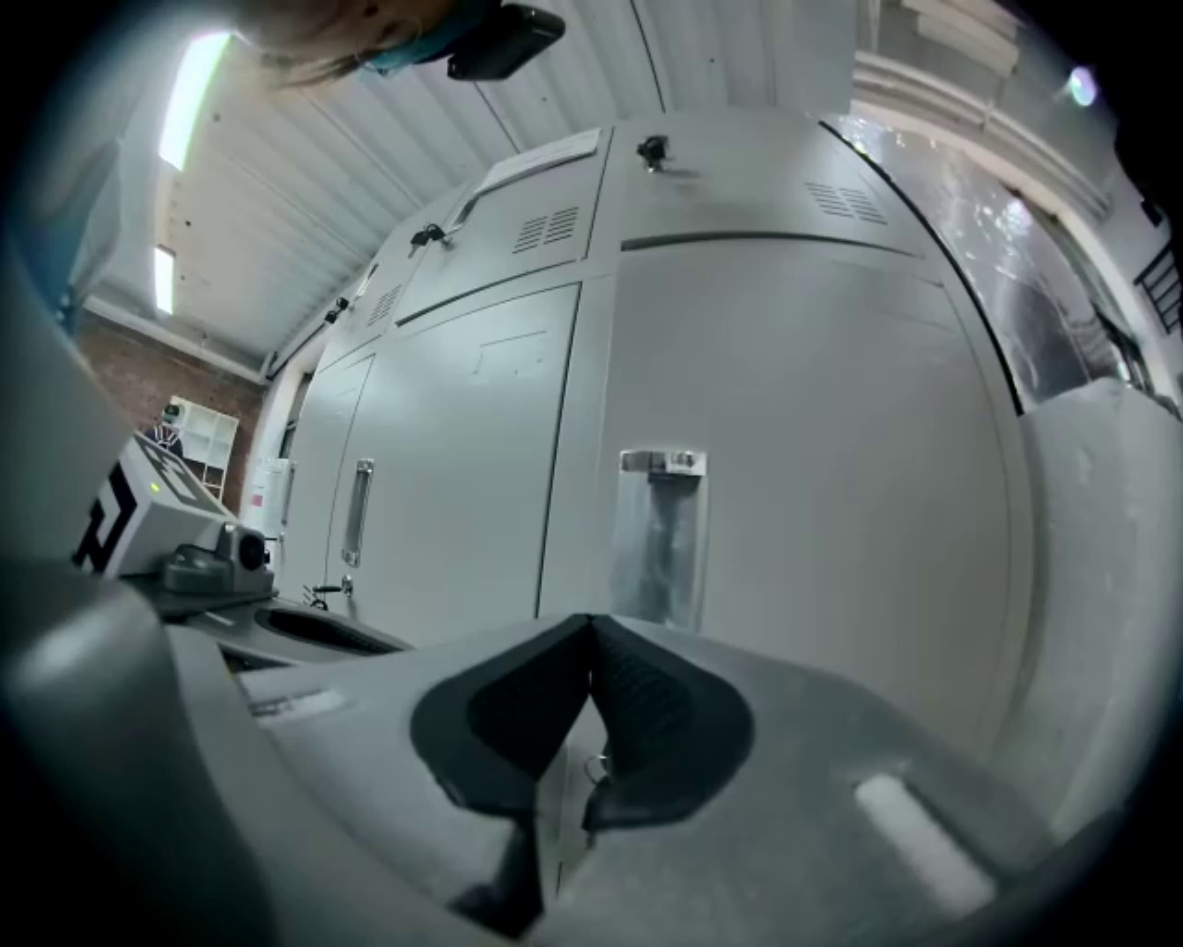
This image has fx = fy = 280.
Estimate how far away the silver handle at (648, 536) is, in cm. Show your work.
Physical size ≈ 4.5 cm
Opposite edges: (614, 534), (702, 540)
Apparent size = √((702 − 614)² + (540 − 534)²) = 88 px
Distance = focal length × physical size / apparent size = 280 × 4.5 / 88 = 14.3 cm
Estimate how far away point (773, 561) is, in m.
0.116
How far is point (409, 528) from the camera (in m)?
0.200
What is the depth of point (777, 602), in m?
0.111
